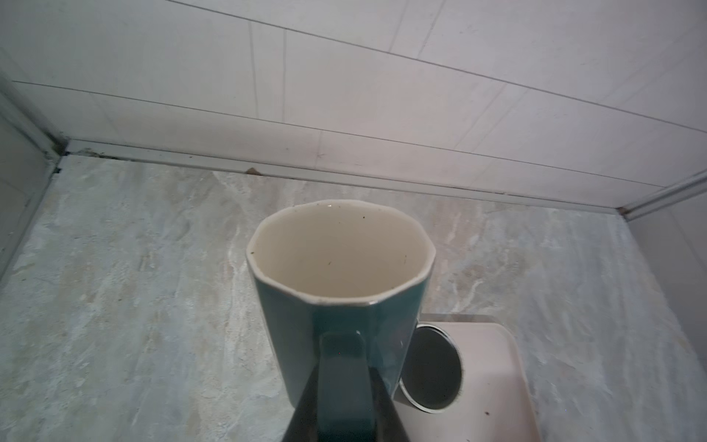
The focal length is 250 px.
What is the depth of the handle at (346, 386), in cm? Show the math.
Actual size ≈ 1.5 cm
Edge pixels: (317, 386), (370, 386)
Apparent size = 370 - 317 = 53 px
Depth = focal length * actual size / apparent size = 250 * 1.5 / 53 = 7.1 cm
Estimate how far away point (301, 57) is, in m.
0.30
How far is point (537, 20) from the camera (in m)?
0.27
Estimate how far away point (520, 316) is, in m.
0.42
